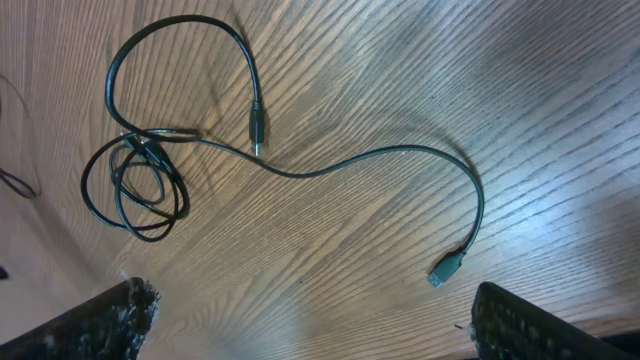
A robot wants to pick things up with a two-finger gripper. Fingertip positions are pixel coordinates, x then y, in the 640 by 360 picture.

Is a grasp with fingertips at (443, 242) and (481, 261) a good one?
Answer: No

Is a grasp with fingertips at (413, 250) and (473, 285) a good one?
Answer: Yes

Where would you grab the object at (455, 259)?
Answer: [[430, 254], [463, 275]]

